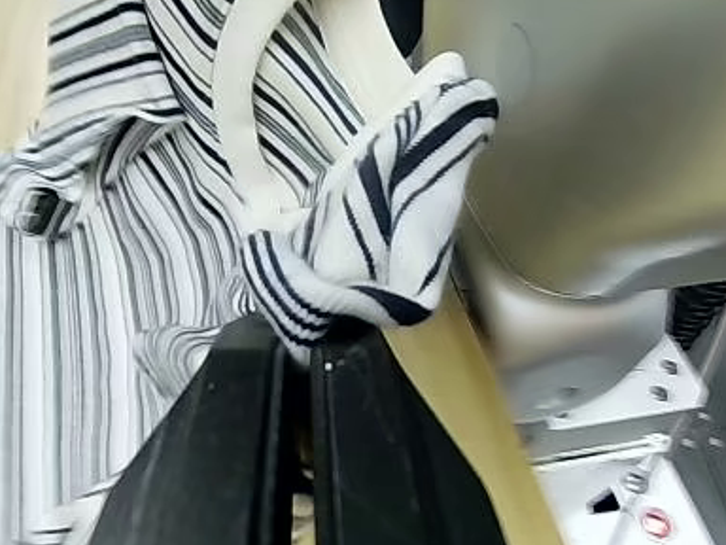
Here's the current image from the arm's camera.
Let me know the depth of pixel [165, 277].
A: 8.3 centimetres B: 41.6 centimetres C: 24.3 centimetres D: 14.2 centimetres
C: 24.3 centimetres
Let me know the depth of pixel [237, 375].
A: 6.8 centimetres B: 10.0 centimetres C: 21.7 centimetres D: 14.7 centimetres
A: 6.8 centimetres
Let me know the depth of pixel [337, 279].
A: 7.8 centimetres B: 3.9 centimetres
A: 7.8 centimetres
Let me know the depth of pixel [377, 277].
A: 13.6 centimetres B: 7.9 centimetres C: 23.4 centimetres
B: 7.9 centimetres
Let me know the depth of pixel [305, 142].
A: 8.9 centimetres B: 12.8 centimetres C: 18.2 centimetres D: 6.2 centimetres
B: 12.8 centimetres
